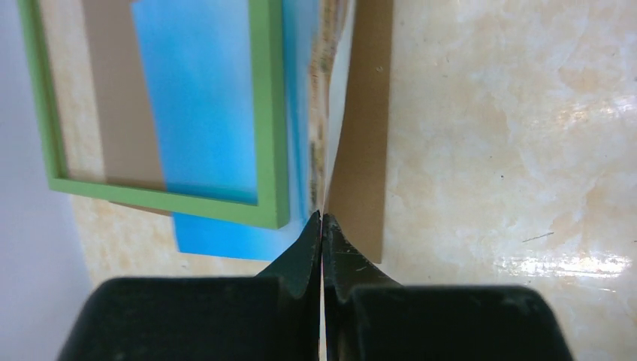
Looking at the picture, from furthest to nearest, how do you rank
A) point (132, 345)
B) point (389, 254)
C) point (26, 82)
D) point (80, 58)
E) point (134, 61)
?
1. point (26, 82)
2. point (80, 58)
3. point (134, 61)
4. point (389, 254)
5. point (132, 345)

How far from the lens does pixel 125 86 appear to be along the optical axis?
406 millimetres

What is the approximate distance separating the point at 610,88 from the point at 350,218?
0.658 ft

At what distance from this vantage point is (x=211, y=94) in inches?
13.35

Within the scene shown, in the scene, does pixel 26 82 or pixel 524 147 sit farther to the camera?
pixel 26 82

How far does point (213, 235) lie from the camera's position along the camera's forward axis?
380 mm

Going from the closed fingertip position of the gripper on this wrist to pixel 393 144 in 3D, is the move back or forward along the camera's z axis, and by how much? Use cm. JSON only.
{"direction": "forward", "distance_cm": 11.5}

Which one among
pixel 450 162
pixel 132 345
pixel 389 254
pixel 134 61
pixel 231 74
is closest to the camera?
pixel 132 345

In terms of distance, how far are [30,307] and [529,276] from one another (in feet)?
2.181

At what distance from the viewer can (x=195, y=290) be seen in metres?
0.033

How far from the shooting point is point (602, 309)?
0.219 m

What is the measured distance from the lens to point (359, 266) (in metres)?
0.087

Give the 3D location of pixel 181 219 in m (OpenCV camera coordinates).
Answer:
(-0.176, 0.048, 0.400)

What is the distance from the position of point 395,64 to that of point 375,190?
0.336 ft

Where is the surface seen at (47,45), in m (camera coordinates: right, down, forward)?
(-0.405, -0.198, 0.471)

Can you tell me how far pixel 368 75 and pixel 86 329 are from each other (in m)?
0.257

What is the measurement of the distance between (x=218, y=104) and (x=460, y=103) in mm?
234

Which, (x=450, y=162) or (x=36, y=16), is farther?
(x=36, y=16)

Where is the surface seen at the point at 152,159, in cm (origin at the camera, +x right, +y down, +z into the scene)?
(-21.4, -2.7, 40.3)

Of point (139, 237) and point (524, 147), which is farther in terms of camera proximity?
point (139, 237)

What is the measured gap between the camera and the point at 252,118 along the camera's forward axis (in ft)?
1.048

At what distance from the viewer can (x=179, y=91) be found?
0.360m

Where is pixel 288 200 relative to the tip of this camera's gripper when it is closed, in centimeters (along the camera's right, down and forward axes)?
(-3.3, -0.1, 15.5)

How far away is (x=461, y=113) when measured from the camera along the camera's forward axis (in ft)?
0.777

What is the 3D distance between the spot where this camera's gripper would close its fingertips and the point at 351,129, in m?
0.142

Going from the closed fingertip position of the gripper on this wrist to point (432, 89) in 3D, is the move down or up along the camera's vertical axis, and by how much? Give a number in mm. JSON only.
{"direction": "up", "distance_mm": 88}

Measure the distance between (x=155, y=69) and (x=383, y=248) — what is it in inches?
12.70
